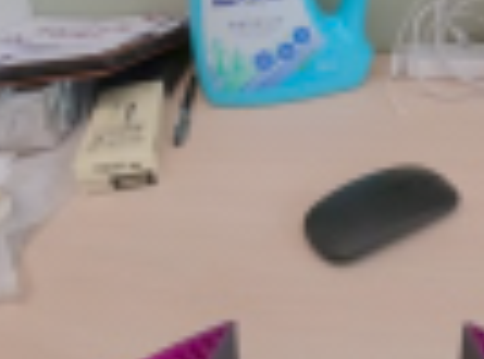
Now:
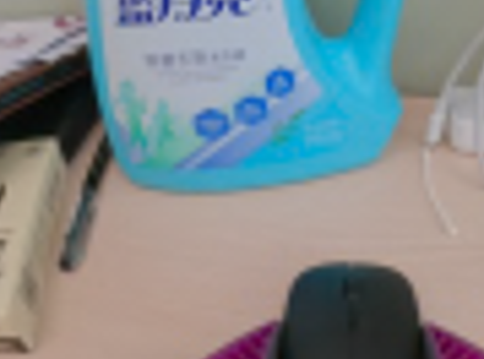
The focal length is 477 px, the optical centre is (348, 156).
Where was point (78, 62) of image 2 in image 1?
[174, 37]
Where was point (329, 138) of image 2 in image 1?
[329, 69]
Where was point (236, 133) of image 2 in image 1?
[277, 66]
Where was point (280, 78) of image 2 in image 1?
[301, 33]
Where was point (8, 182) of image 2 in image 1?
[136, 100]
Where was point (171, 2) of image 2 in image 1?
out of view
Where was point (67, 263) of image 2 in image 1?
[178, 142]
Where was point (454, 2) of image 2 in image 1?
out of view
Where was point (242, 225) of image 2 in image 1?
[281, 118]
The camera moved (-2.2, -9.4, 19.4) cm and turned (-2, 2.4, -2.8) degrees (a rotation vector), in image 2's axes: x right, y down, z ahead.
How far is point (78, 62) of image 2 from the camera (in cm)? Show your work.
In image 1: (174, 37)
Lens distortion: too large to triangulate
Depth ~ 27.8 cm
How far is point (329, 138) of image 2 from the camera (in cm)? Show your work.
In image 1: (329, 69)
Lens distortion: small
Without the rotation = (329, 69) rotated by (2, -2.4, 2.8) degrees = (313, 50)
Disparity in y = 50 - 138 = -88 px
Pixels from centre = 50 - 156 = -106 px
Depth = (focal length * move down - pixels from centre * move ahead) / disparity = (477 * (-9.4) - (-106) * 19.4) / (-88) = (-4483.8 - (-2056.4)) / (-88) = -2427.4 / (-88) = 27.6 cm
